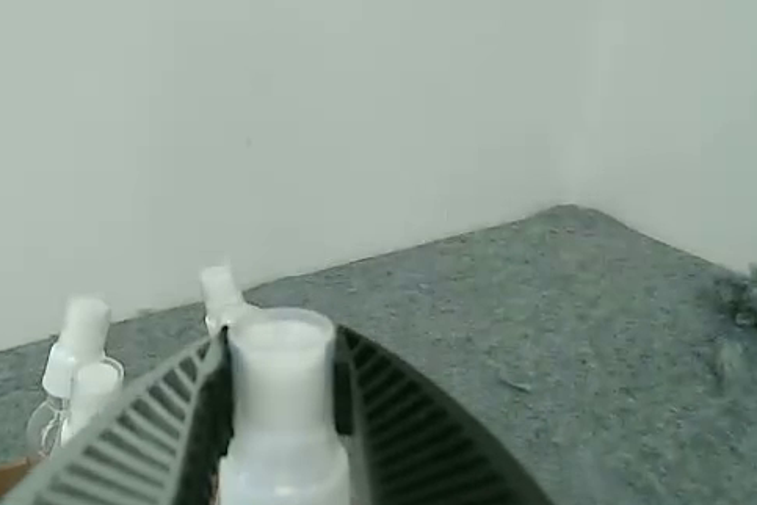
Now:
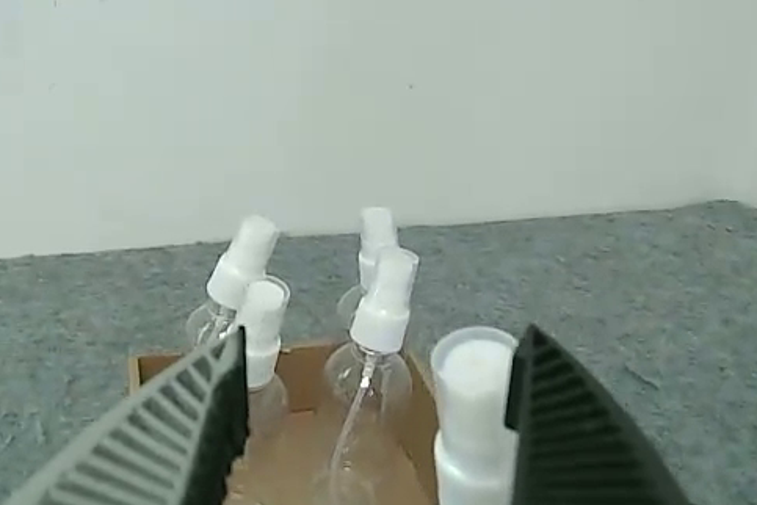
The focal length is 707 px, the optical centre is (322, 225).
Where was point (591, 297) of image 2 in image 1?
[456, 317]
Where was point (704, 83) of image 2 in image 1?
[521, 102]
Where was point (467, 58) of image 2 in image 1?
[300, 108]
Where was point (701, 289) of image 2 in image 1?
[553, 290]
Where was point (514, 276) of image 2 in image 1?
[381, 311]
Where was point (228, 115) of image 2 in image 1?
[64, 198]
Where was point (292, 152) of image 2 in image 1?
[140, 226]
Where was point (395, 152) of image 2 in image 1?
[248, 209]
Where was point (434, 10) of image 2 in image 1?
[259, 66]
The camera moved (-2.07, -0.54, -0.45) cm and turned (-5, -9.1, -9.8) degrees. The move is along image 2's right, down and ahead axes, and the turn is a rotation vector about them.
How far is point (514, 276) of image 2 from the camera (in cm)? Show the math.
Same point in image 1: (381, 311)
Lens distortion: small
Without the rotation = (381, 311) rotated by (5, 9.1, 9.8) degrees = (485, 269)
Shift in x = 485 - 514 = -29 px
Pixels from centre = 485 - 322 = 163 px
Depth = (focal length · move right - pixels from centre · move ahead) / shift = (707 · (-2.07) - 163 · (-0.45)) / (-29) = (-1463.49 - (-73.35)) / (-29) = -1390.14 / (-29) = 47.9 cm
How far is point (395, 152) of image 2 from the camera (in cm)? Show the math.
Same point in image 1: (248, 209)
Lens distortion: small
Without the rotation = (248, 209) rotated by (5, 9.1, 9.8) degrees = (369, 145)
Shift in x = 369 - 395 = -26 px
Pixels from centre = 369 - 322 = 47 px
Depth = (focal length · move right - pixels from centre · move ahead) / shift = (707 · (-2.07) - 47 · (-0.45)) / (-26) = (-1463.49 - (-21.15)) / (-26) = -1442.34 / (-26) = 55.5 cm
